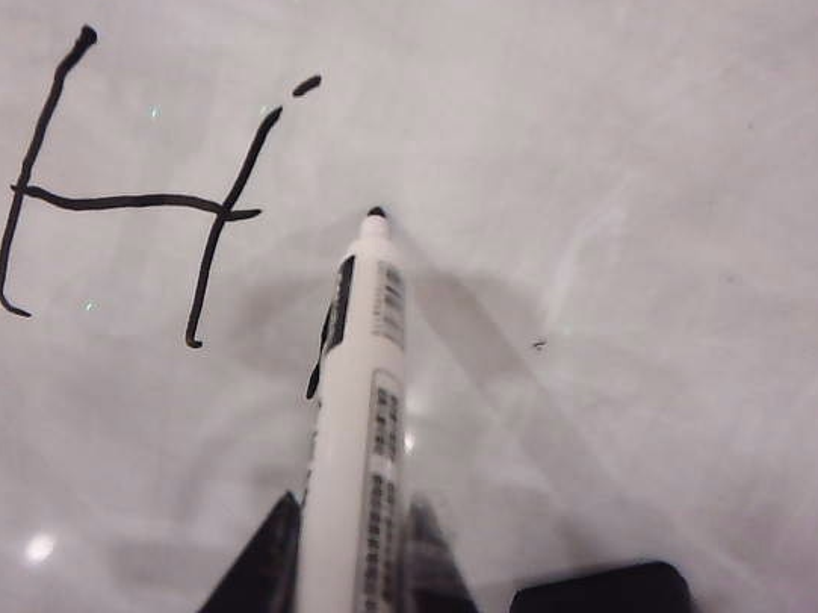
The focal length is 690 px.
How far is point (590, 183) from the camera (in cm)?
15.8
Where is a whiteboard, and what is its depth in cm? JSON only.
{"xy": [646, 114], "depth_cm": 15.1}
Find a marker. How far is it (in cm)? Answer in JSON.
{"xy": [366, 403], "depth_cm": 10.8}
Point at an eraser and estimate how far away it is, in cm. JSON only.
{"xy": [601, 591], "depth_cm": 18.5}
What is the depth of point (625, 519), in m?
0.185
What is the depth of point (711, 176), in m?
0.152
